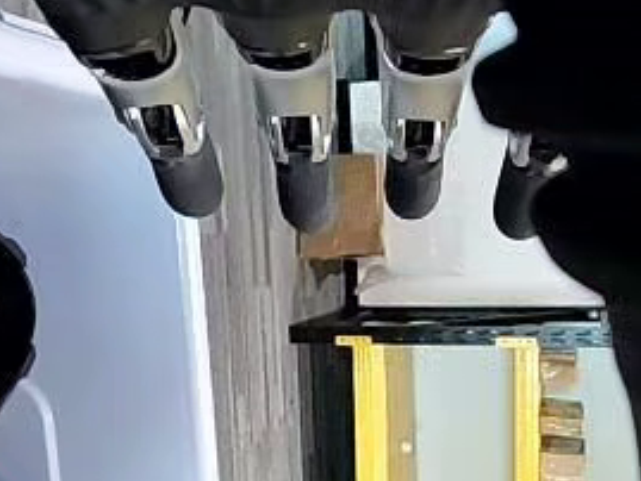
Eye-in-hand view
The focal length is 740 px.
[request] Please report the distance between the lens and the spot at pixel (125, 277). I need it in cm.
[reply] 33 cm
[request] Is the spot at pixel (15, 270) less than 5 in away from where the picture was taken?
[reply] no
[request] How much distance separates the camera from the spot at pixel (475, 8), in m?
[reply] 0.10 m
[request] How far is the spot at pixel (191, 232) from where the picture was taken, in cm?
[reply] 33 cm
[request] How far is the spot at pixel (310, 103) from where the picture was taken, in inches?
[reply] 6 in
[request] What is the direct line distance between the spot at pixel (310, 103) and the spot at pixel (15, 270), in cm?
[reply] 20 cm
